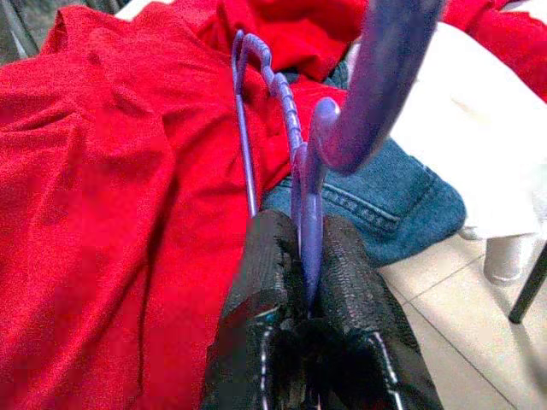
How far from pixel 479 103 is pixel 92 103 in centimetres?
27.5

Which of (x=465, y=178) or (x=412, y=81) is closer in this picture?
(x=412, y=81)

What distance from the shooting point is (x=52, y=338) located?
0.481 feet

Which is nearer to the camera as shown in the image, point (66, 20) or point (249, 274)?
point (249, 274)

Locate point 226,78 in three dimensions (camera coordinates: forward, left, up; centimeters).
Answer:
(24.0, 3.2, 8.5)

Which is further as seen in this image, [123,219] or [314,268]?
[123,219]

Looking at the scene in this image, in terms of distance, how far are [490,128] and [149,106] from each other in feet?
0.79

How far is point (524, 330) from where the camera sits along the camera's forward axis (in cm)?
82.0

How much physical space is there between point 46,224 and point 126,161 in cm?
4.8

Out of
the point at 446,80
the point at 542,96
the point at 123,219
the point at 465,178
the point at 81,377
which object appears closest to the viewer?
the point at 81,377

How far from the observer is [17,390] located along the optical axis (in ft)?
0.46

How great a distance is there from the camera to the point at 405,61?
1.52 inches

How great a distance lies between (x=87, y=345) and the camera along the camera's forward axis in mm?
147

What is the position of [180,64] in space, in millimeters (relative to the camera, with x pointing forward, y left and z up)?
(234, 62, 92)

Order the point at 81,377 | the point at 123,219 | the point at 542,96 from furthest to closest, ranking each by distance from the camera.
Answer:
1. the point at 542,96
2. the point at 123,219
3. the point at 81,377

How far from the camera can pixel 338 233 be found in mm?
75

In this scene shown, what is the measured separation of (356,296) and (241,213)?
130 millimetres

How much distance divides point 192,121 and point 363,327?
171 millimetres

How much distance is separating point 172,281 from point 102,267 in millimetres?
32

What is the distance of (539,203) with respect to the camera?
24.1cm

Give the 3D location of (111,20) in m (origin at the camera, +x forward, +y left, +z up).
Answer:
(0.303, 0.141, 0.158)

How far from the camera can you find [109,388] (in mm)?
147

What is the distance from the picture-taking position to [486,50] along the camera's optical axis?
304mm
